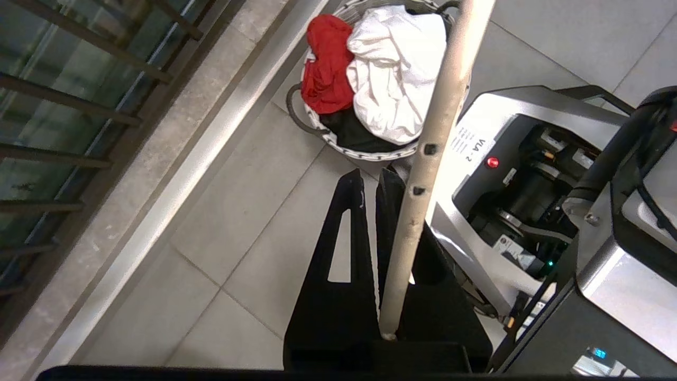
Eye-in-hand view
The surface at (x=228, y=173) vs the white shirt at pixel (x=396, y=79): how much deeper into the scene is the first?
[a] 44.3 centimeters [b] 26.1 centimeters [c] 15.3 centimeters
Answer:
[a] 44.3 centimeters
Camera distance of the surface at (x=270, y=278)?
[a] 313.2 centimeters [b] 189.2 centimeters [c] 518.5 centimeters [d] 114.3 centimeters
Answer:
[d] 114.3 centimeters
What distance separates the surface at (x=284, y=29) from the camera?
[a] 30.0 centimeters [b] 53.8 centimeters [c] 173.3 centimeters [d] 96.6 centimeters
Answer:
[d] 96.6 centimeters
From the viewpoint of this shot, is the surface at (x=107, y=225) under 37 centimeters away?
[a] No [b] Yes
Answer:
[a] No
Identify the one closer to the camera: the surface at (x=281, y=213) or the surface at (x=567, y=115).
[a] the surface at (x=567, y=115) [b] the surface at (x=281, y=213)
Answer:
[a] the surface at (x=567, y=115)
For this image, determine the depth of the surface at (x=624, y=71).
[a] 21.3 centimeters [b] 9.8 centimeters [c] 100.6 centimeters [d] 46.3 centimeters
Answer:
[c] 100.6 centimeters
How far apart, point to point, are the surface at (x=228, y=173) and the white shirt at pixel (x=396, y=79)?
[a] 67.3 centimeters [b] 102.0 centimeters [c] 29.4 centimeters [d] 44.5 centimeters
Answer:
[a] 67.3 centimeters
